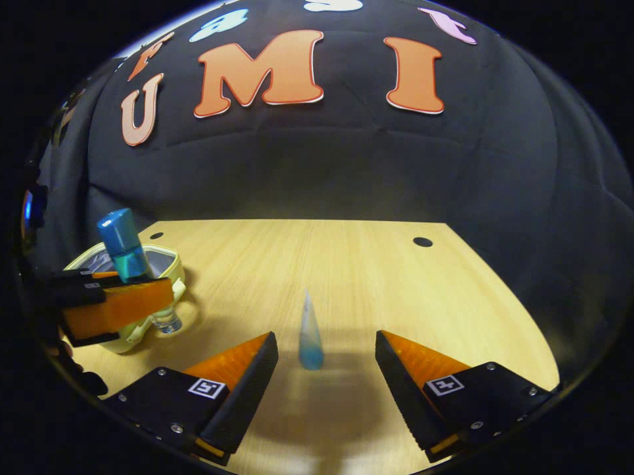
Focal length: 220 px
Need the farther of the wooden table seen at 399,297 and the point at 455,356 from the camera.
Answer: wooden table seen at 399,297
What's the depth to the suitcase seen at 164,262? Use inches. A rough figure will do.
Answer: 15
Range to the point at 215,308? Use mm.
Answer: 331
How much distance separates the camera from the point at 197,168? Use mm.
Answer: 567
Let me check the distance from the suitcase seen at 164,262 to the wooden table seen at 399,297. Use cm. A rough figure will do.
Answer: 49
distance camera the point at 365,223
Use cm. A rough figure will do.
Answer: 65
